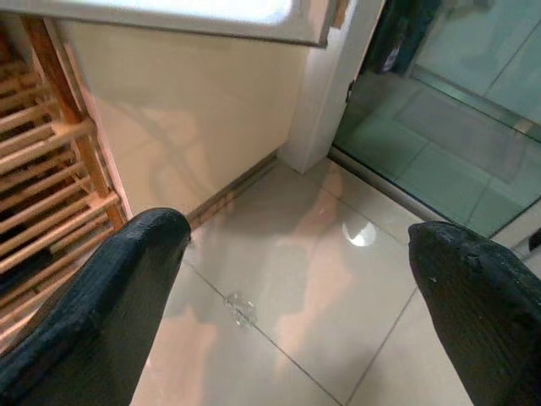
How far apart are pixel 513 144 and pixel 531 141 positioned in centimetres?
5.4

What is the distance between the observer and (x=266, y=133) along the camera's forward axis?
0.870 meters

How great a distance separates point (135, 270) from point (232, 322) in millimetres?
785

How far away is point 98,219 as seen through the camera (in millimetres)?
663

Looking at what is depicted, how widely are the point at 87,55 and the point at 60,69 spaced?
4.2cm

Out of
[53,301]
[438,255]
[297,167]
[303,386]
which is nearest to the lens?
[53,301]

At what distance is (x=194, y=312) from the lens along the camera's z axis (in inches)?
31.50

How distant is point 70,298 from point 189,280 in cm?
81.5

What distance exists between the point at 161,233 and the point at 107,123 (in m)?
0.455

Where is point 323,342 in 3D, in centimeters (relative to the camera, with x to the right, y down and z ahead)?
(12.4, 34.2, 80.8)

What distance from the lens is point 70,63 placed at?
1.307 ft

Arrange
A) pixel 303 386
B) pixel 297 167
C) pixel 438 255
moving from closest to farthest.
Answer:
pixel 438 255, pixel 303 386, pixel 297 167

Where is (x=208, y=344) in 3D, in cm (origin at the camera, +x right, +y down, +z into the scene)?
(-14.2, 32.9, 76.7)

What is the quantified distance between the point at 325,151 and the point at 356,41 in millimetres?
378

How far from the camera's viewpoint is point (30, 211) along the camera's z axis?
581mm

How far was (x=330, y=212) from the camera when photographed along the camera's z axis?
3.286 feet

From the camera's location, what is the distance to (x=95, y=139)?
0.497 meters

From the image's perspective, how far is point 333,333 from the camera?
821 mm

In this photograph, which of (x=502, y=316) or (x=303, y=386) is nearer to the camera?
(x=502, y=316)

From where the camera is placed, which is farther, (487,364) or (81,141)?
(81,141)

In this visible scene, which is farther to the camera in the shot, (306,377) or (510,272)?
(306,377)

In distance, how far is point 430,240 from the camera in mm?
87

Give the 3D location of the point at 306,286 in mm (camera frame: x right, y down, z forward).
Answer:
(90, 223, 873)
